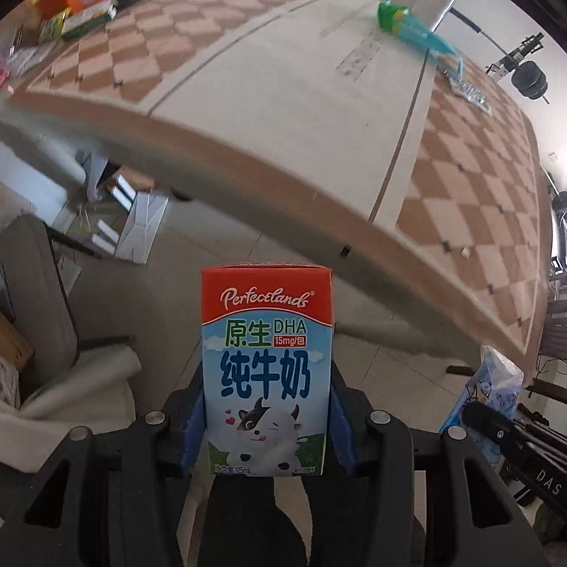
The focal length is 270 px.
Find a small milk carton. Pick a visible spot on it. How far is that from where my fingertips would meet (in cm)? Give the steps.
Where the fingertips would meet: pixel (265, 366), depth ≈ 13.1 cm
Small milk carton: pixel (267, 322), depth ≈ 9.3 cm
Forward = object depth - fingertip depth = 9.3 - 13.1 = -3.8 cm
Right of the fingertips ≈ 0.1 cm
Down from the fingertips ≈ -2.6 cm
Total distance = sqrt(forward^2 + right^2 + down^2) = sqrt((-3.8)^2 + 0.1^2 + (-2.6)^2) = 4.6 cm
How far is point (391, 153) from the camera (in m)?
0.207
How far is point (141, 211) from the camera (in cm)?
85.1
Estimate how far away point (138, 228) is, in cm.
84.5
